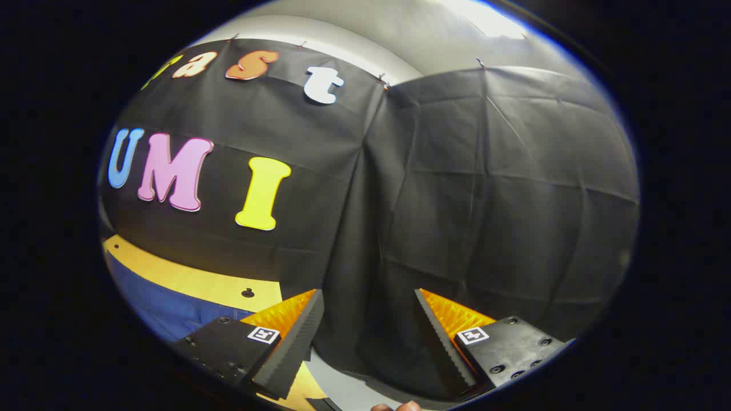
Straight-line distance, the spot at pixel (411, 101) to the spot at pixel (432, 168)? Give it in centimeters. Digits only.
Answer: 42.1
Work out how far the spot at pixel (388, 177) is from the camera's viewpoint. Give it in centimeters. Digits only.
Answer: 71.2
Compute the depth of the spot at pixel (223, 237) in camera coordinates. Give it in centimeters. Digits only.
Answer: 52.7
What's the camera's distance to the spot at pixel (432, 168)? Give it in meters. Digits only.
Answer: 0.606
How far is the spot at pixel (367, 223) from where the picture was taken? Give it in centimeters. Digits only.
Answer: 78.0
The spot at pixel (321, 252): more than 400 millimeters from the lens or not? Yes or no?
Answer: yes
